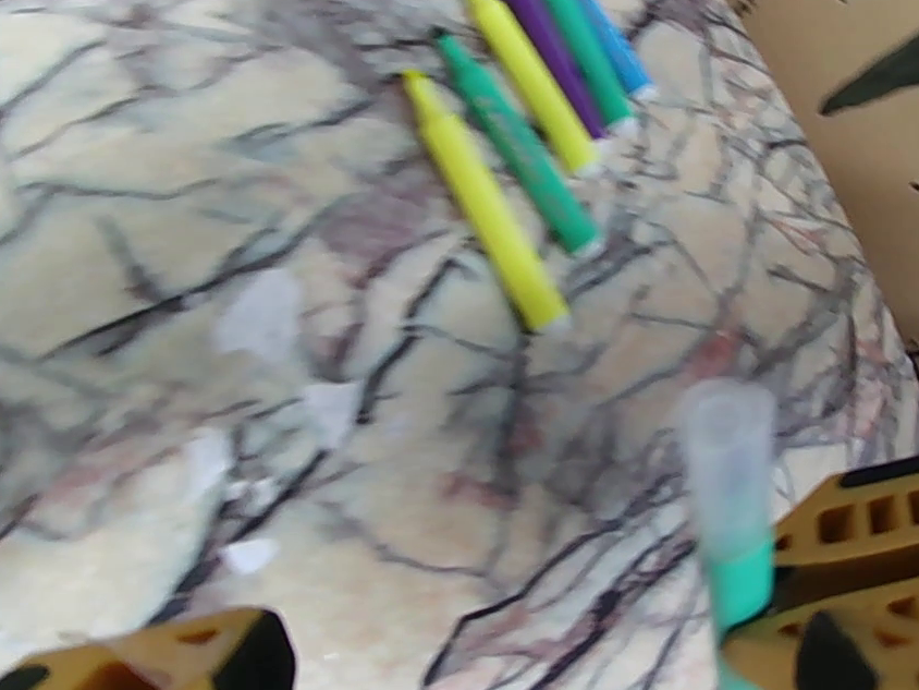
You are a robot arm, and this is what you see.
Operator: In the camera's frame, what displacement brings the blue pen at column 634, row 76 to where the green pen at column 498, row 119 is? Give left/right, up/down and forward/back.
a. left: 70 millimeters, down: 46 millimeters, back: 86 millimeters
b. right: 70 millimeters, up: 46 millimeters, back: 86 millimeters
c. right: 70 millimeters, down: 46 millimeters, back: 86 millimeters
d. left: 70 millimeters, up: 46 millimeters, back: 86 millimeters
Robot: a. left: 70 millimeters, down: 46 millimeters, back: 86 millimeters
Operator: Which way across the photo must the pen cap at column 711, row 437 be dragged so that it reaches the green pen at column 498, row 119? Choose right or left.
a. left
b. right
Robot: a. left
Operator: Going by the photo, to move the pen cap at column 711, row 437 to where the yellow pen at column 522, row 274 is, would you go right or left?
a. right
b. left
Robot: b. left
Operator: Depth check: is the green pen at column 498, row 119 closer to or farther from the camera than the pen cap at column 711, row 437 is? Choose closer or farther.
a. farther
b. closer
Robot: a. farther
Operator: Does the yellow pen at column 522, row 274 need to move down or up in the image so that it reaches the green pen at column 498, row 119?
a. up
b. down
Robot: a. up
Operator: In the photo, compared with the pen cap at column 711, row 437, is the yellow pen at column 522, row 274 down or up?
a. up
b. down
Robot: a. up
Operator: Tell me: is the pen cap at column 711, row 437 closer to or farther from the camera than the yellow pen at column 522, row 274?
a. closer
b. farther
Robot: a. closer
